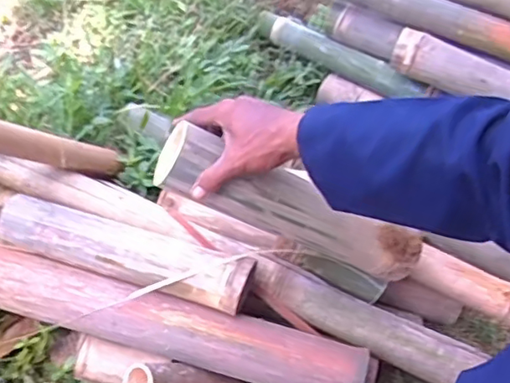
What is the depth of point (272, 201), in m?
0.648
